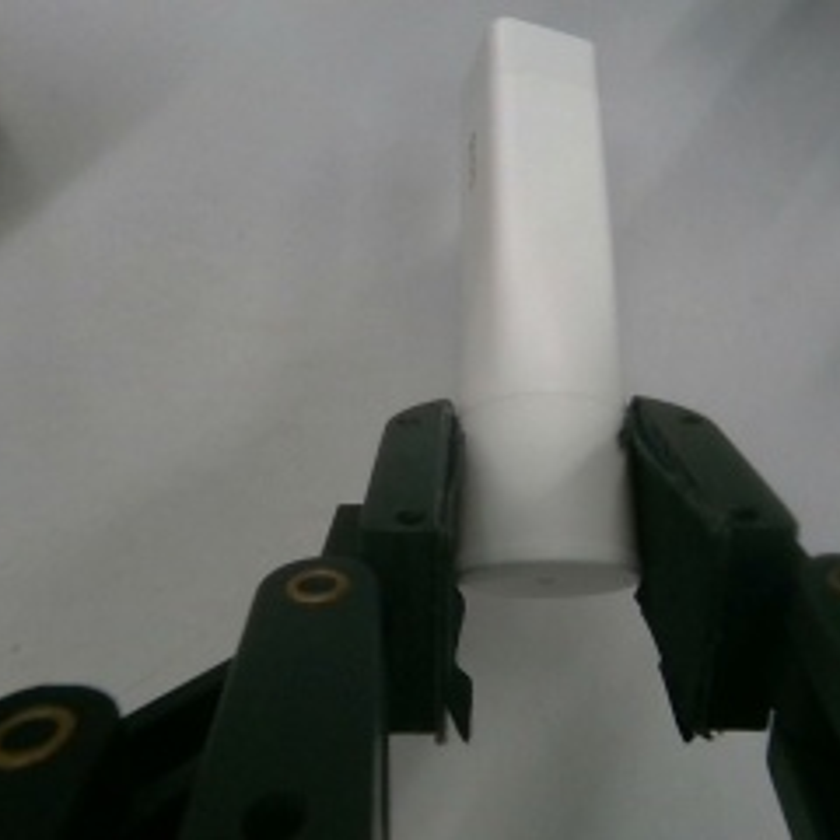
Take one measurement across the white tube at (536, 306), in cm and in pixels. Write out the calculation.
Actual size: about 1.8 cm
Endpoints: (467, 306), (614, 306)
Size in the image = 614 - 467 = 147 px
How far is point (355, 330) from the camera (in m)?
0.149
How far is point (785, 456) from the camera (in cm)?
15.5
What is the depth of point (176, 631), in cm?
12.5
